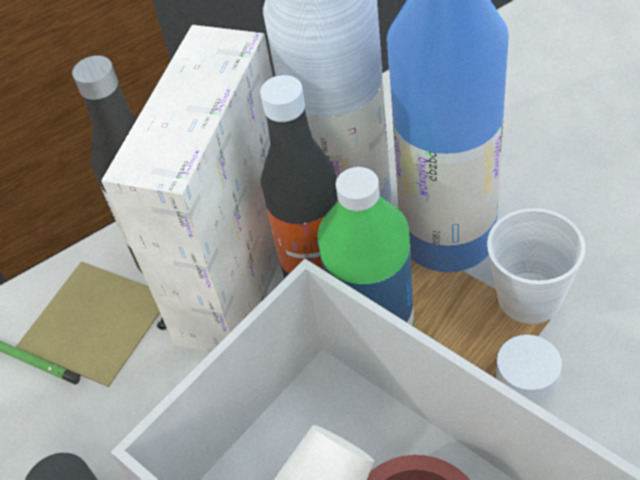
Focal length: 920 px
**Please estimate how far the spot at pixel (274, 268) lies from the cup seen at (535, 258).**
0.233 m

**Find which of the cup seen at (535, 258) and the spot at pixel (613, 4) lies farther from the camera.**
The spot at pixel (613, 4)

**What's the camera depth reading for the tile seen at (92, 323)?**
0.832 m

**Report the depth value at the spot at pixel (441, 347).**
0.640 m

